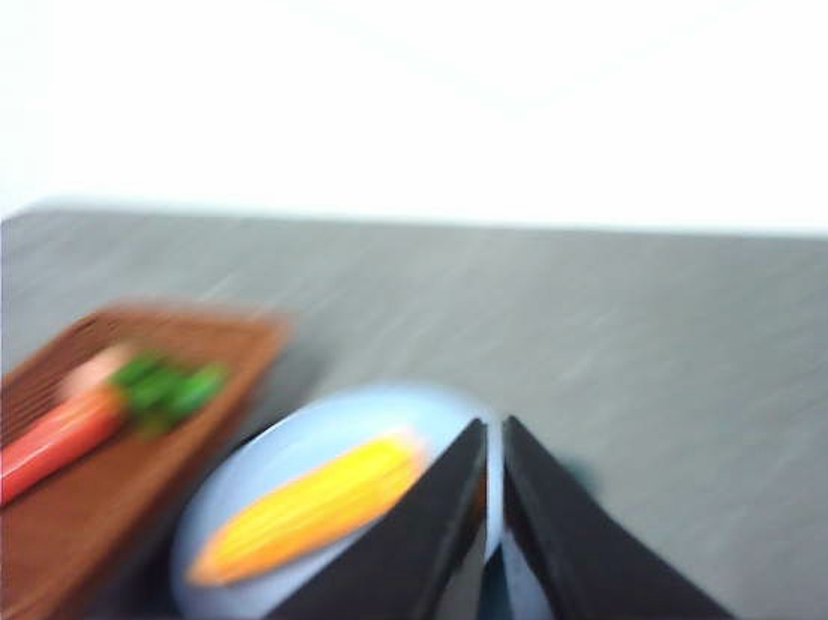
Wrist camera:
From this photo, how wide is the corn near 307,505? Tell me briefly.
4.2 centimetres, roughly.
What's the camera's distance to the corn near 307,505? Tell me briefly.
Depth: 40.7 centimetres.
